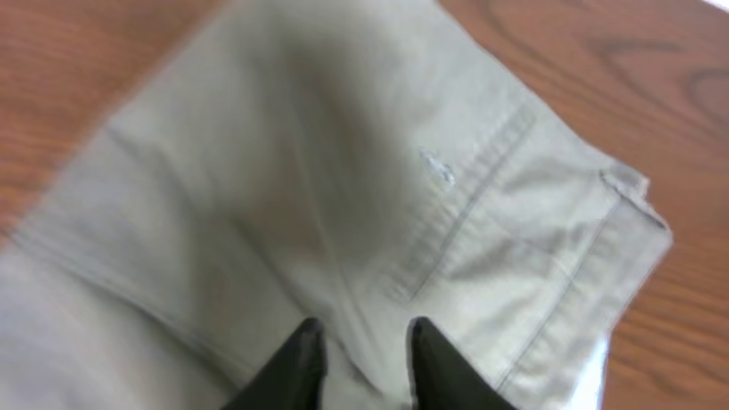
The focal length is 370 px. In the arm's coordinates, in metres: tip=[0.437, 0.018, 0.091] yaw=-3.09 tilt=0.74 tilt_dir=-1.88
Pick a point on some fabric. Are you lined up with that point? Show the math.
Fabric: pixel (335, 177)
Spot straight below the gripper: (304, 313)
Gap right in the image ~ 0.014 m
Gap up in the image ~ 0.074 m
Image right, in the arm's axes = (cos(yaw), sin(yaw)) = (cos(-3.09), sin(-3.09)) = (-0.999, -0.052)
Image up, in the arm's axes = (-sin(yaw), cos(yaw)) = (0.052, -0.999)
Move = gap right * image right + gap up * image up = 0.014 * (-0.999, -0.052) + 0.074 * (0.052, -0.999) = (-0.010, -0.075) m
Target = tip + move = (0.437, 0.018) + (-0.010, -0.075) = (0.427, -0.057) m
Distance to move = sqrt((-0.010)**2 + (-0.075)**2) = 0.076 m
Lined up (within 0.02 m)? 0.076 >= 0.02, so no
